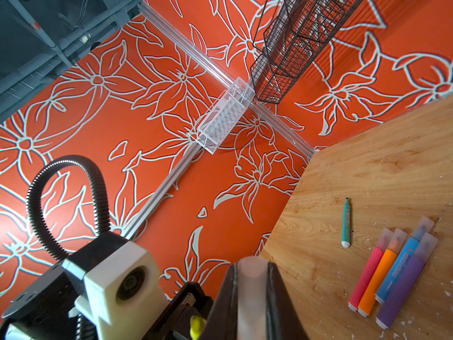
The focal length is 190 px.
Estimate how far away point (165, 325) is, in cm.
15.4
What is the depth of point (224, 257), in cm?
71.8
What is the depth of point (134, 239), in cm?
64.7
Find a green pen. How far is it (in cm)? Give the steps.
Pixel: (347, 224)
Edges: (346, 248), (347, 197)
Size in pixels = √((347 - 346)² + (248 - 197)²) = 51 px
True size ≈ 11.8 cm
Distance from the camera = focal length · true size / size in pixels = 190 · 11.8 / 51 = 44.0 cm
